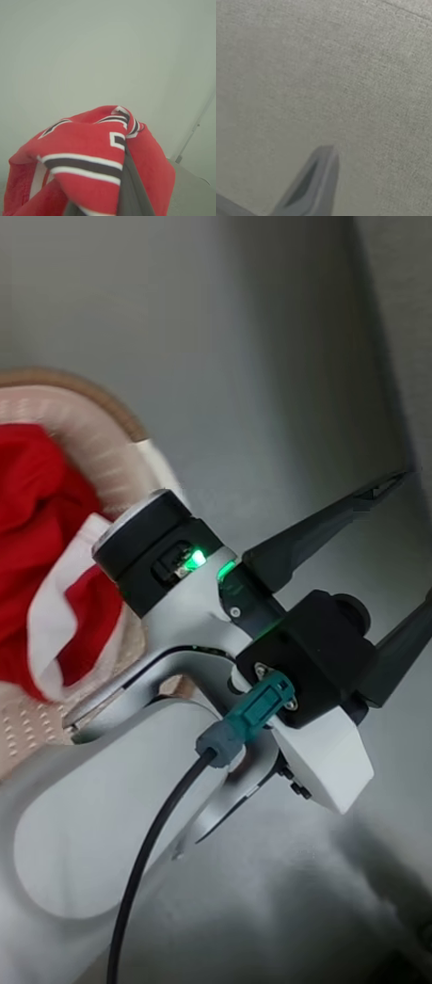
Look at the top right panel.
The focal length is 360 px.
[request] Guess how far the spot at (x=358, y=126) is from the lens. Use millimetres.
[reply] 242 mm
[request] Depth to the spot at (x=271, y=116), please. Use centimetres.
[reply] 28.2 cm
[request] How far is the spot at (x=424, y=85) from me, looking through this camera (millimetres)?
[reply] 213 mm
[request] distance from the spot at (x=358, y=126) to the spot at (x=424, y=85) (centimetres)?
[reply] 5.4 cm
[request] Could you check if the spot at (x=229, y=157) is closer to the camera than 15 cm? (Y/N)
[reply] N
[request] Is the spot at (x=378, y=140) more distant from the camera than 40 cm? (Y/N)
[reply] N
